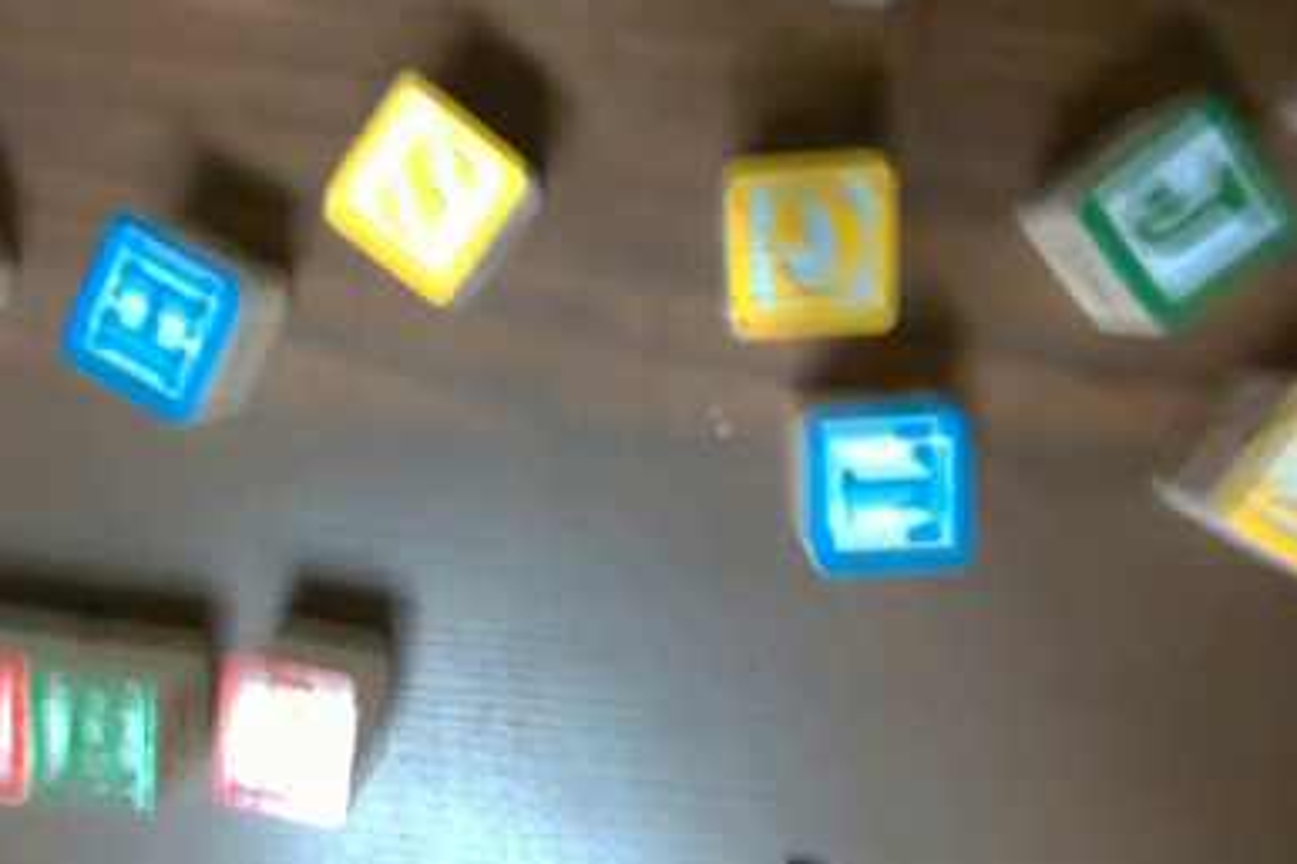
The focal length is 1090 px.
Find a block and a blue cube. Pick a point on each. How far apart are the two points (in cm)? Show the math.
Block: pixel (431, 203), depth ≈ 20.7 cm
Blue cube: pixel (878, 448), depth ≈ 21.0 cm
Offset across the image ≈ 9.7 cm
Depth offset = 21.0 − 20.7 = 0.3 cm
Total distance = √(offset across the image² + depth offset²) = √(9.7² + 0.3²) = 9.7 cm
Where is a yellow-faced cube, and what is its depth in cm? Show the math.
Position in the image: (811, 203)
Edge pixels: (811, 156), (811, 334)
Size in the image = 334 − 156 = 178 px
True size ≈ 3.2 cm
Distance = focal length × true size / size in the image = 1090 × 3.2 / 178 = 19.6 cm
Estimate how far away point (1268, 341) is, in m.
0.226
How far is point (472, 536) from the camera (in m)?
0.253
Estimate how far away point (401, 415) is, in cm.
24.8
